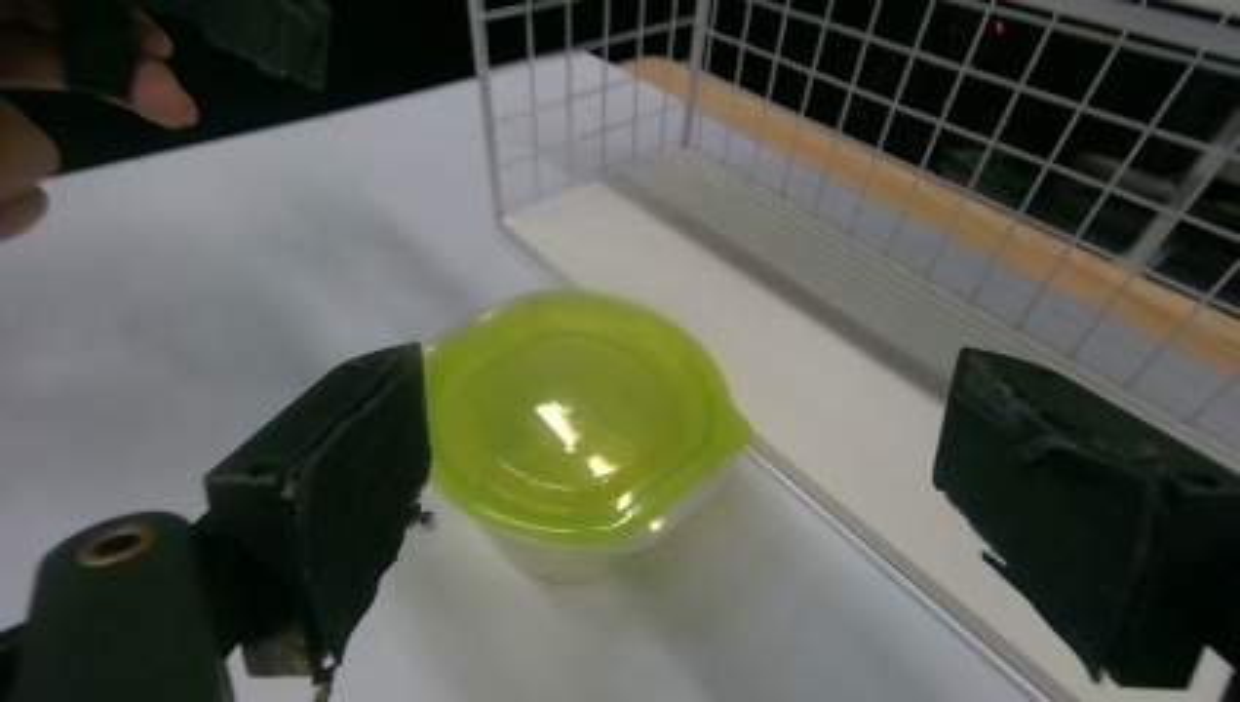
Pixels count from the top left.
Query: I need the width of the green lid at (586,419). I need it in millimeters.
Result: That'd be about 100mm.
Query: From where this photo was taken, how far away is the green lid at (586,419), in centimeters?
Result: About 21cm from the camera.
